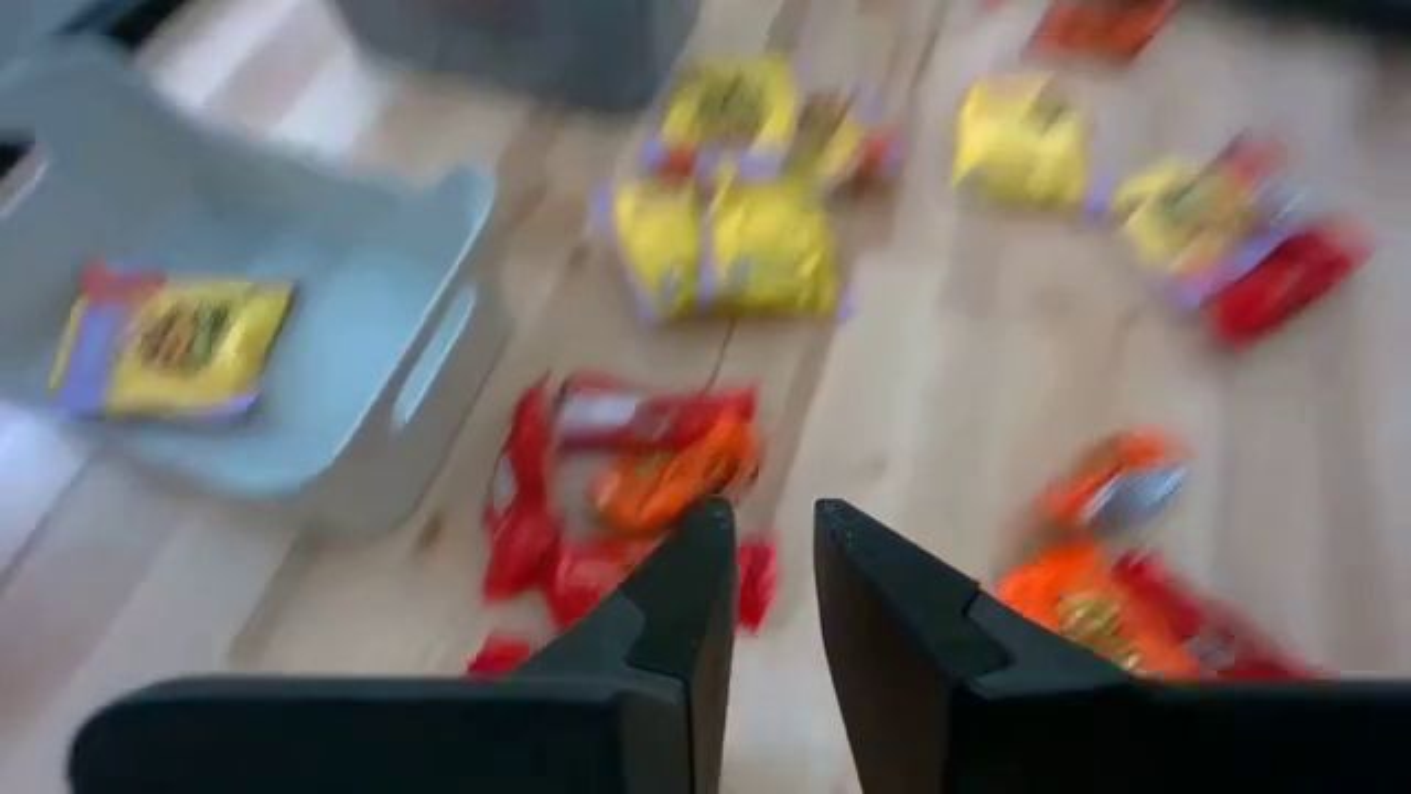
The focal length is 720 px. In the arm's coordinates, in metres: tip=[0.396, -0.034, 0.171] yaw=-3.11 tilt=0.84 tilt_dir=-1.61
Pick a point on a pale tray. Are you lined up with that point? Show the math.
Pale tray: pixel (419, 263)
Going straight down, the gripper lands at: (703, 677)
Error right in the picture ~ -0.132 m
Error up in the picture ~ 0.175 m
Picture right, in the arm's axes = (cos(yaw), sin(yaw)) = (cos(-3.11), sin(-3.11)) = (-1.000, -0.032)
Picture up, in the arm's axes = (-sin(yaw), cos(yaw)) = (0.032, -1.000)
Move = error right * picture right + error up * picture up = -0.132 * (-1.000, -0.032) + 0.175 * (0.032, -1.000) = (0.138, -0.171) m
Target = tip + move = (0.396, -0.034) + (0.138, -0.171) = (0.534, -0.205) m
Distance to move = sqrt(0.138**2 + (-0.171)**2) = 0.220 m
Lined up (within 0.02 m)? 0.220 >= 0.02, so no
